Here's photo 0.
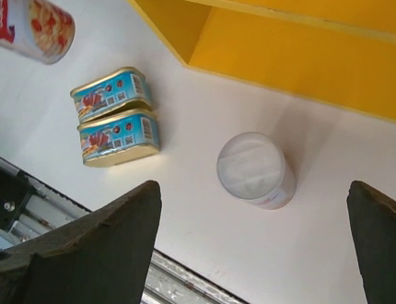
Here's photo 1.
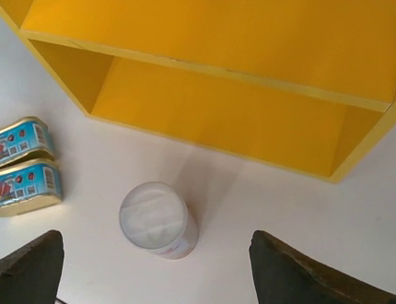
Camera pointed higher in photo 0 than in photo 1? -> No.
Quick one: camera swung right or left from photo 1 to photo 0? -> Left.
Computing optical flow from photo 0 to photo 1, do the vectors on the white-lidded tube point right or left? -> Left.
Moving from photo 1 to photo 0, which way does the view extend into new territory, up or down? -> Down.
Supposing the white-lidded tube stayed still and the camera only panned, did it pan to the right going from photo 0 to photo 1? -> Yes.
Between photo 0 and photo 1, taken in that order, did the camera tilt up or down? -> Up.
